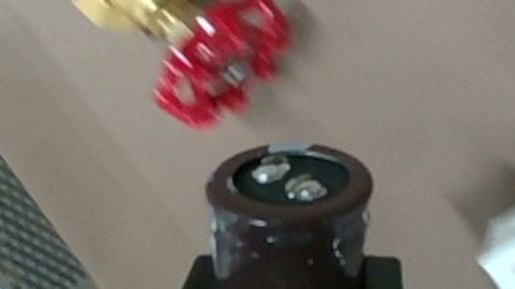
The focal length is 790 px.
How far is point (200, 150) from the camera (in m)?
0.302
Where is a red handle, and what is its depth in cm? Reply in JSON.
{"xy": [237, 43], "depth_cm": 24.4}
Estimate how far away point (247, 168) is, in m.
0.147
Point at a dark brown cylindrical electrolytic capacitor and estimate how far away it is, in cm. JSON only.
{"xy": [289, 205], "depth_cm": 13.3}
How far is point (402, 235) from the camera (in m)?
0.287
